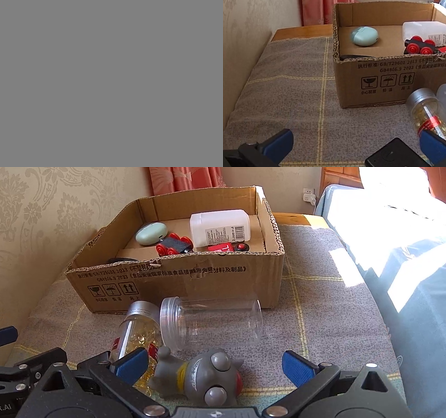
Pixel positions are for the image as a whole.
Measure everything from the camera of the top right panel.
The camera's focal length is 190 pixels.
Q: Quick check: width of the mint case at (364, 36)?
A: roughly 0.054 meters
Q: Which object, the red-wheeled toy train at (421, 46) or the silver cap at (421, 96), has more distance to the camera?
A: the red-wheeled toy train
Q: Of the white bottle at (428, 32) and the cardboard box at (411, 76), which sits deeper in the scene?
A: the white bottle
